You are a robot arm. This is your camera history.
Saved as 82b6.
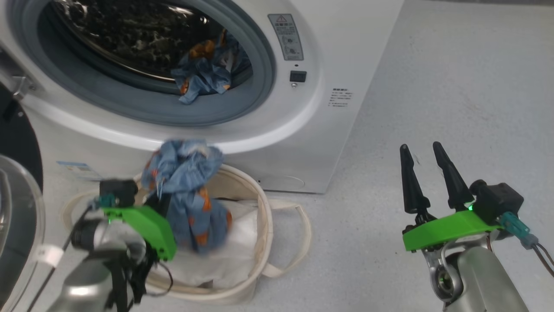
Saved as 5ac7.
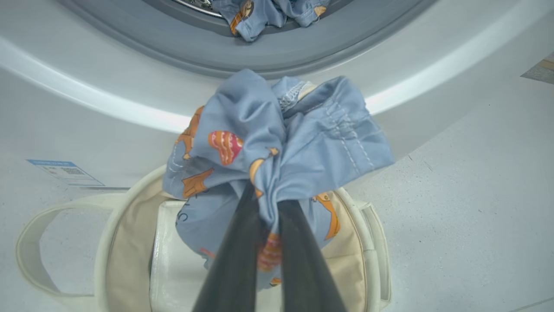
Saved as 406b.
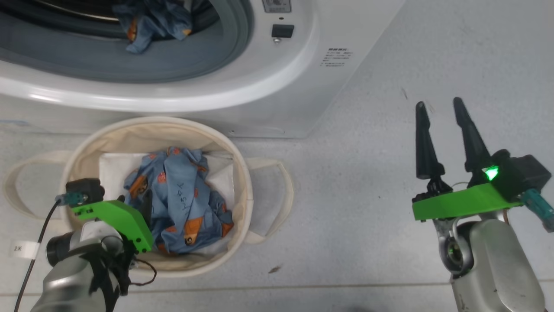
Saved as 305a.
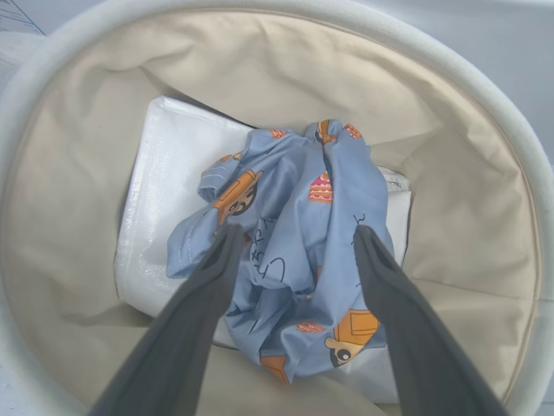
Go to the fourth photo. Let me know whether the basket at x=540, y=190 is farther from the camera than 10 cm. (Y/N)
Y
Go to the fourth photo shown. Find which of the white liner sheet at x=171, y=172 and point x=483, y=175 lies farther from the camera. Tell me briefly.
The white liner sheet at x=171, y=172, I'd say.
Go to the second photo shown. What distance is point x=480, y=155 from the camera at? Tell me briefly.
Maybe 69.4 cm.
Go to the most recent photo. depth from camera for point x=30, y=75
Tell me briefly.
Depth: 13.3 cm.
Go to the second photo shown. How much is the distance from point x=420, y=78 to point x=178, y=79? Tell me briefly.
~25.8 cm
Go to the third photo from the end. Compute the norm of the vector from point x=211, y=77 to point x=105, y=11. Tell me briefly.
It's about 9.7 cm.
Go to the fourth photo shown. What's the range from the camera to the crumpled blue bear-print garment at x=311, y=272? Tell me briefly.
Roughly 18.4 cm from the viewpoint.
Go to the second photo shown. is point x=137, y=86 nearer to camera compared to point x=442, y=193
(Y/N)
Y
